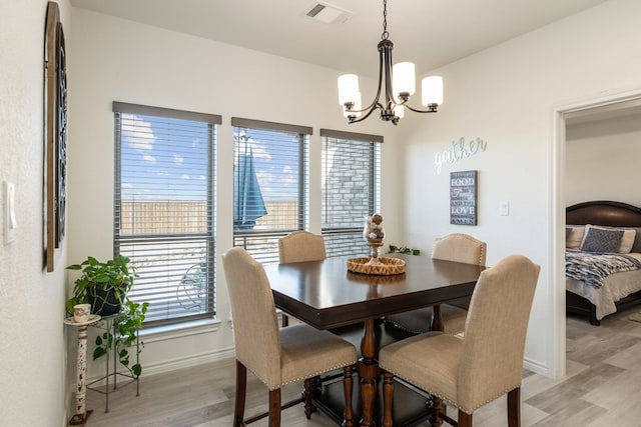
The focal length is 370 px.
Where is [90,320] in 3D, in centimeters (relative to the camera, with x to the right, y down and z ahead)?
(-138, 64, 224)

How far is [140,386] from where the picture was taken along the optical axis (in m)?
2.68

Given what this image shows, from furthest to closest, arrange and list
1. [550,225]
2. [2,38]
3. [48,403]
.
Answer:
1. [550,225]
2. [48,403]
3. [2,38]

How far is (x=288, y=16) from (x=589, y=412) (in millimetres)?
3339

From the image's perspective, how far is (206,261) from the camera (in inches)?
125

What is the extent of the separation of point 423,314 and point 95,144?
2.62 m

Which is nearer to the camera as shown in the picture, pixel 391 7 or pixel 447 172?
pixel 391 7

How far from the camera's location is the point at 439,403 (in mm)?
2113

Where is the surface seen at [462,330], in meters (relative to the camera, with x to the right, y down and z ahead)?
(0.95, 0.78, 2.49)

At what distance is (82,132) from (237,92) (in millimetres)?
1237

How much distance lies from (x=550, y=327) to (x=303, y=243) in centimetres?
202

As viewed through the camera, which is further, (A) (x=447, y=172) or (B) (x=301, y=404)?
(A) (x=447, y=172)

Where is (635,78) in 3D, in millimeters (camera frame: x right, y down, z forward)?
(2048, -879, 2422)

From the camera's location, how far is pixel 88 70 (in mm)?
2660

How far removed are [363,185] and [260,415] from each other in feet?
8.51

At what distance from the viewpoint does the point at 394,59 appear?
3.53 m

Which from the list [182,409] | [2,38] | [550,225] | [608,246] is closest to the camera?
[2,38]

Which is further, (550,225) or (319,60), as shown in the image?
(319,60)

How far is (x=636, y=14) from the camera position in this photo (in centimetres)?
241

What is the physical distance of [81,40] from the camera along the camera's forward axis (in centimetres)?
263

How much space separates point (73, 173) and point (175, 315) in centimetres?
131

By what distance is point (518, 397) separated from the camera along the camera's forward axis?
1.77m

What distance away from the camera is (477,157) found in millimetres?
3438
